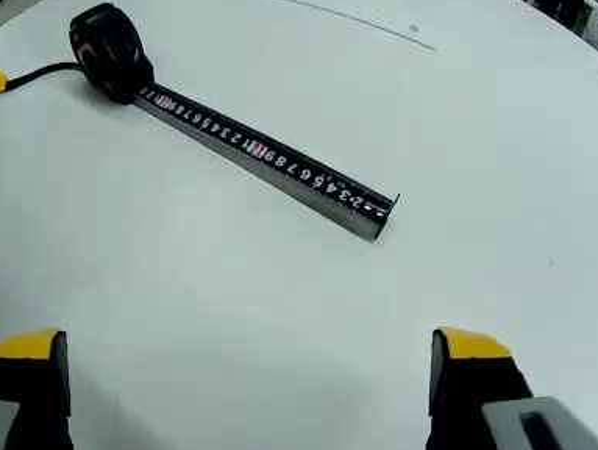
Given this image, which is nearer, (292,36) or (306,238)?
(306,238)

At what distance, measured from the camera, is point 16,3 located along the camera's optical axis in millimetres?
1980

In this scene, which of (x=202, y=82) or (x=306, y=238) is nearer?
(x=306, y=238)

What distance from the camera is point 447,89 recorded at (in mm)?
313

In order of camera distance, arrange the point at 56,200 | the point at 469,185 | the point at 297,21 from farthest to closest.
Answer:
1. the point at 297,21
2. the point at 469,185
3. the point at 56,200

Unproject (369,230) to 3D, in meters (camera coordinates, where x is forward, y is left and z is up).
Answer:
(0.211, -0.046, -0.004)

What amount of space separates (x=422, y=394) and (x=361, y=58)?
319 mm

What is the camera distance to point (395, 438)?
0.16 metres

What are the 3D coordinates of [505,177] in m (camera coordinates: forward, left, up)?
(0.259, -0.191, 0.036)

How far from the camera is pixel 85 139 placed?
23.5 centimetres

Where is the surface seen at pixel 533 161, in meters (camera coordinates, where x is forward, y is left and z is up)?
(0.275, -0.245, 0.054)

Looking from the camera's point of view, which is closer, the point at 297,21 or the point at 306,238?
the point at 306,238

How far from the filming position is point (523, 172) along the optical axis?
26.6 centimetres

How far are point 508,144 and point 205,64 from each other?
0.32m

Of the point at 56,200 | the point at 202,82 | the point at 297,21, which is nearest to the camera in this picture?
the point at 56,200

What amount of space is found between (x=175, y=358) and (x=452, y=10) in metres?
0.63

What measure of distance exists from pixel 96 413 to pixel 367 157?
25.9 cm

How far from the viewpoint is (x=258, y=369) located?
17.1 centimetres

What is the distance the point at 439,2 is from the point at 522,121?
0.32 metres

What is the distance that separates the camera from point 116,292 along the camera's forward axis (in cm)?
18.0

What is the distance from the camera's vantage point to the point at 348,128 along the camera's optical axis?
0.870 ft

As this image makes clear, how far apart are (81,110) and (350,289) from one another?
284 mm

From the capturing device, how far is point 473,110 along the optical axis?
0.30 m
